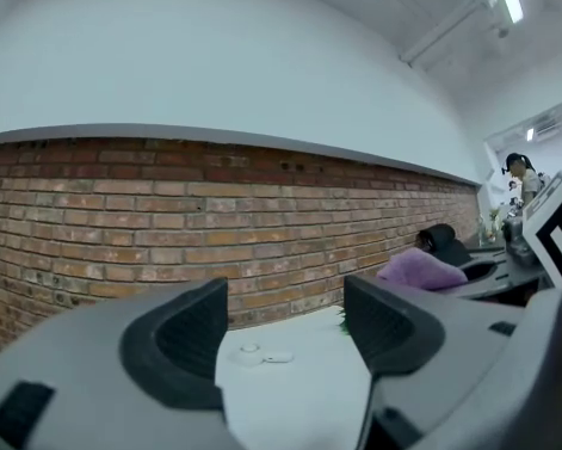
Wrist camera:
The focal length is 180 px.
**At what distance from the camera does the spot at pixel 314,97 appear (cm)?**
~64.9 centimetres.

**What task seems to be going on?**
The gripper seems to be reaching towards a small white object on a white surface.

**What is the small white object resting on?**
The small white object is on a white surface.

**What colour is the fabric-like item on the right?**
Purple

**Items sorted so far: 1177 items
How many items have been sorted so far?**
1177 items

